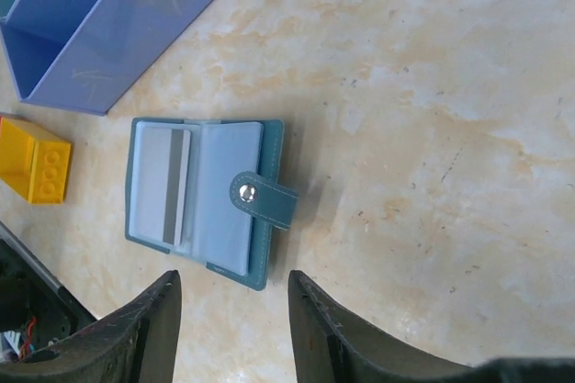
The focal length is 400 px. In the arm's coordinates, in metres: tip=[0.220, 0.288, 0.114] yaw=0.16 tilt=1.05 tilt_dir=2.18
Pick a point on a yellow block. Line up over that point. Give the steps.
Yellow block: pixel (46, 163)
Going straight down, the gripper lands at: (343, 262)
Error right in the picture ≈ -0.287 m
Error up in the picture ≈ 0.085 m
Picture right, in the arm's axes = (cos(yaw), sin(yaw)) = (cos(0.16), sin(0.16)) = (0.987, 0.159)
Picture up, in the arm's axes = (-sin(yaw), cos(yaw)) = (-0.159, 0.987)
Move = error right × picture right + error up × picture up = -0.287 × (0.987, 0.159) + 0.085 × (-0.159, 0.987) = (-0.297, 0.038) m
Target = tip + move = (0.220, 0.288) + (-0.297, 0.038) = (-0.077, 0.326) m
Length of the move = √((-0.297)² + 0.038²) = 0.299 m
Lined up before the move (within 0.02 m)? 0.299 ≥ 0.02, so no
